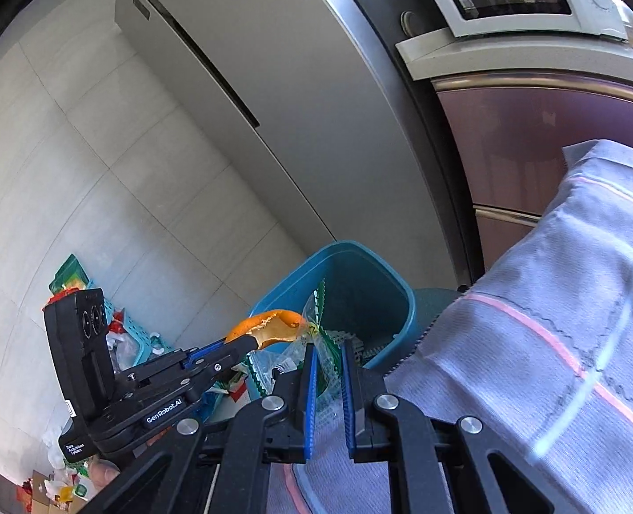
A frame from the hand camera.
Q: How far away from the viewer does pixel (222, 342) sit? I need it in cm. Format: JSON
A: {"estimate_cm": 20.9}
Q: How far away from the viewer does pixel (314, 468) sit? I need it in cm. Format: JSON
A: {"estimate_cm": 12.0}
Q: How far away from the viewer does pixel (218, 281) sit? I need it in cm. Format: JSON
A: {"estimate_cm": 129.1}
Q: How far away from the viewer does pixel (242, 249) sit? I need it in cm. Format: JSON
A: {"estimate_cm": 132.9}
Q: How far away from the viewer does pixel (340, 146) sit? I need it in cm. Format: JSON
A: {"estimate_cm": 62.3}
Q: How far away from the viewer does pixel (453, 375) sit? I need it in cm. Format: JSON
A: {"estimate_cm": 11.6}
